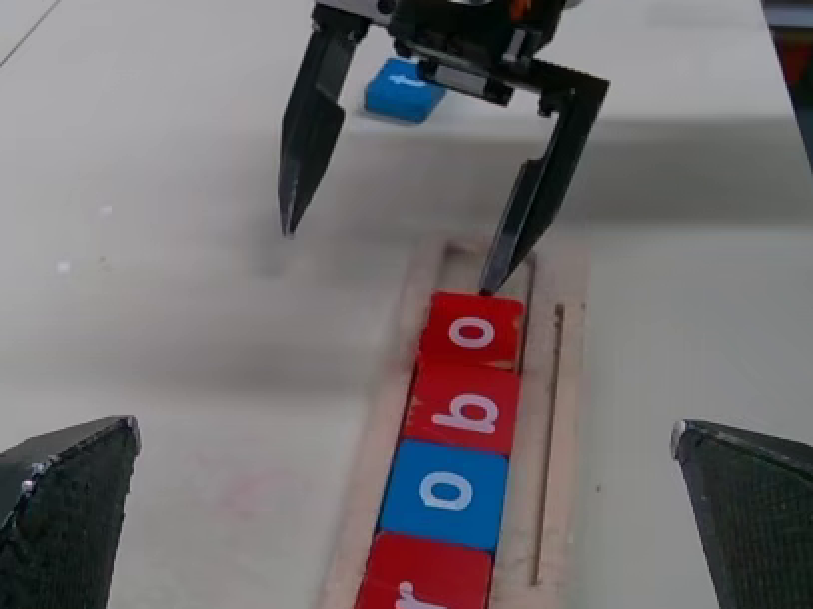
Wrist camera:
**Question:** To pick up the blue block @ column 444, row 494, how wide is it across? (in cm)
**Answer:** 3.1 cm

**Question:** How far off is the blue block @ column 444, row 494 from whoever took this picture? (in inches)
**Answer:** 8.5 in

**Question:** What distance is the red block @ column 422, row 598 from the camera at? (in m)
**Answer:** 0.196 m

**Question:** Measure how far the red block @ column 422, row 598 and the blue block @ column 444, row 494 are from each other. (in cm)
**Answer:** 3.1 cm

